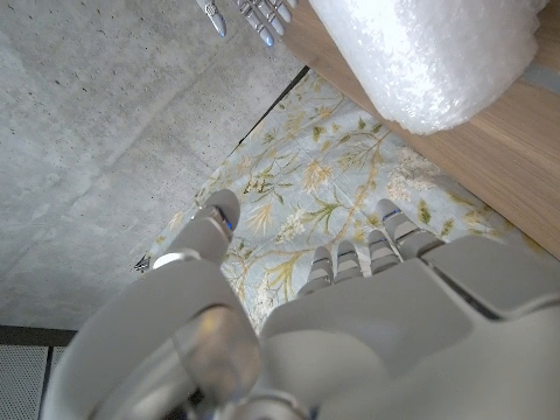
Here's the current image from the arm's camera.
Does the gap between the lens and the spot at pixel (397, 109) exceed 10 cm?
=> yes
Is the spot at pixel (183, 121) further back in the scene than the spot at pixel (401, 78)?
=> yes
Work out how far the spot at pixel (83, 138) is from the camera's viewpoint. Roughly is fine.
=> 93 cm
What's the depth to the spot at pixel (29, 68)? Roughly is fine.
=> 79 cm
